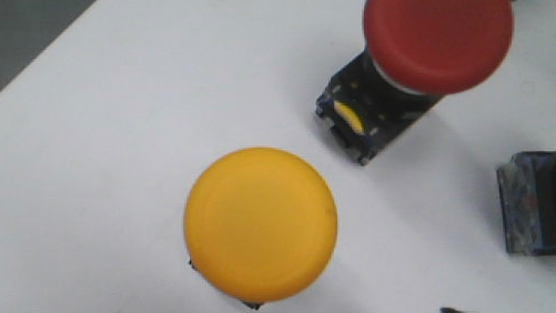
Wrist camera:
Query: Trimming the image upward from its lower edge, which of the yellow button at (261, 208) or the red button at (438, 38) is the first to be trimmed off?
Result: the yellow button
Query: Would a rightward swipe starting at the yellow button at (261, 208), as seen by the camera, head toward the red button at (438, 38)?
Result: yes
Query: From the camera's view, does putting your hand on the right side of the yellow button at (261, 208) and pushing move the yellow button at (261, 208) toward the red button at (438, 38)?
Result: no
